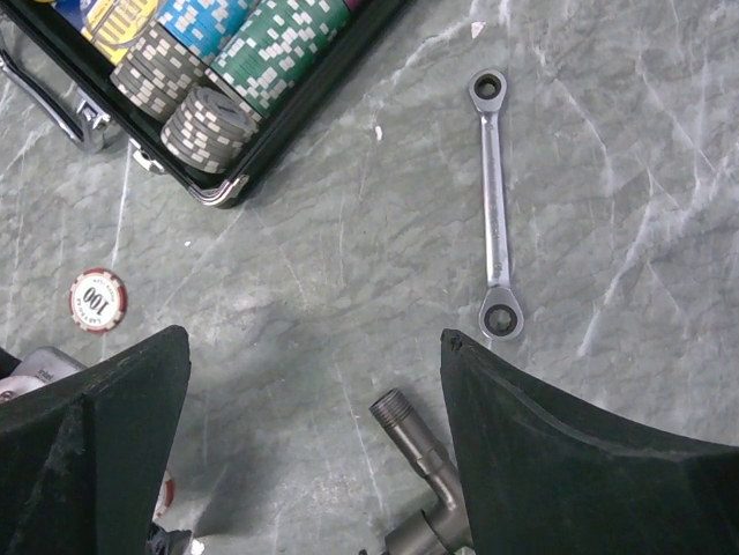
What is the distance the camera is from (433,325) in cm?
27.2

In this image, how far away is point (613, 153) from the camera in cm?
25.9

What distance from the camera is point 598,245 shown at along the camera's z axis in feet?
0.854

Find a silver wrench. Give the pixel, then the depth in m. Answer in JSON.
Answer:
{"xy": [493, 208], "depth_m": 0.264}

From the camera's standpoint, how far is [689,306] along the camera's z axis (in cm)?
25.4

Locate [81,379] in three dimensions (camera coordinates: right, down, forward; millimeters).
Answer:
(-58, 20, 96)

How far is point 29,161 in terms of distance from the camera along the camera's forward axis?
1.024ft

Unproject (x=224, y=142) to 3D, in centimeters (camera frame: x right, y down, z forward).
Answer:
(-7.4, -6.9, 25.0)

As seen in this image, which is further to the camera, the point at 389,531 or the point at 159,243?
the point at 159,243

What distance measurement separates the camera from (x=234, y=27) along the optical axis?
0.255 metres

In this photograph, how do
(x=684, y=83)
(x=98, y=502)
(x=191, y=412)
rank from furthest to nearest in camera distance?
(x=191, y=412)
(x=684, y=83)
(x=98, y=502)

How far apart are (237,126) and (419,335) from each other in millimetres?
145

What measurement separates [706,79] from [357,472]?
266 mm

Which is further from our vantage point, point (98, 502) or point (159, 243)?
point (159, 243)

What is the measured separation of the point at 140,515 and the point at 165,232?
0.217 meters

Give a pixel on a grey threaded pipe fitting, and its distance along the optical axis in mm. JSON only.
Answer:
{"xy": [422, 457], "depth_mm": 255}

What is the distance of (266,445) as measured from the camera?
286 millimetres

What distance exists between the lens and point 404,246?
275 mm

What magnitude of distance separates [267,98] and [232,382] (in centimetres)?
15.9
